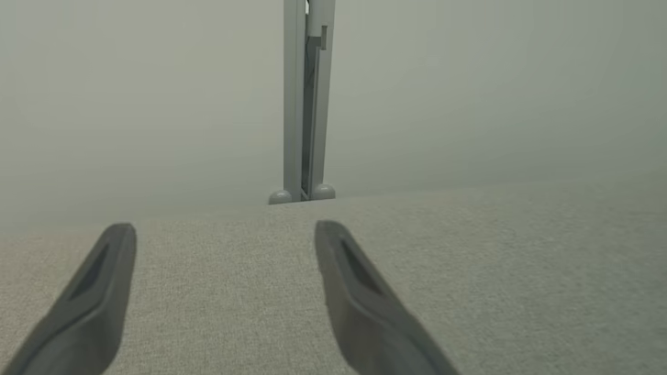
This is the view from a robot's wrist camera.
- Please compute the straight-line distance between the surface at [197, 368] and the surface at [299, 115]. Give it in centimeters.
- 52.5 centimetres
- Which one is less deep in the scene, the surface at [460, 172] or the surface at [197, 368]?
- the surface at [197, 368]
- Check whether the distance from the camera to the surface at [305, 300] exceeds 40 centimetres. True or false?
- false
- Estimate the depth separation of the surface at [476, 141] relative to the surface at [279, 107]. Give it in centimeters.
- 12.6 centimetres
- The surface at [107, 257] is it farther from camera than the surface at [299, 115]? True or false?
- false
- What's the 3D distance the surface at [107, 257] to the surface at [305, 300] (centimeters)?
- 25.0 centimetres
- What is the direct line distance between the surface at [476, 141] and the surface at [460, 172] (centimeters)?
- 6.0 centimetres
